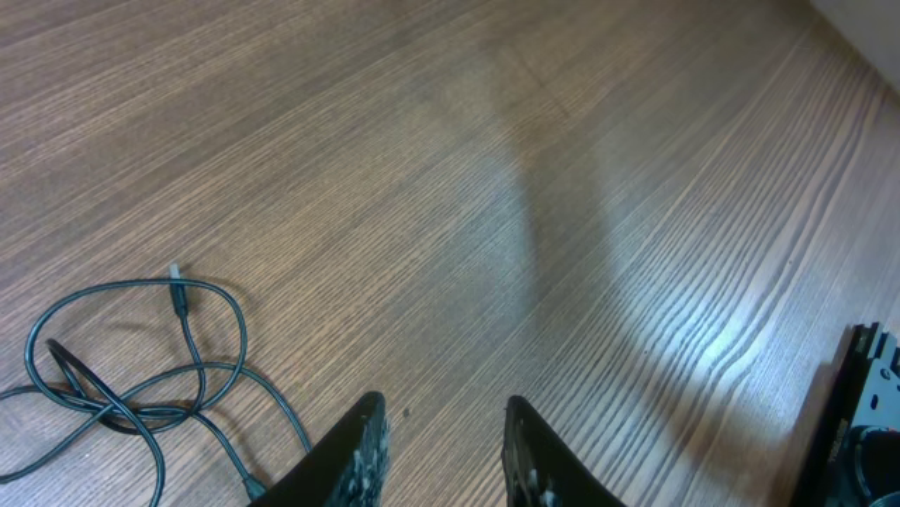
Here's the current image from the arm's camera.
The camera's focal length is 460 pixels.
### Is the small plug located at x=176, y=289 found on the right side of the jaws from the camera's view? Write 1 for yes and 0 for no.
0

### From the fingertips, how far forward (along the gripper axis) is the small plug located at x=176, y=289? Tell me briefly.
6 inches ahead.

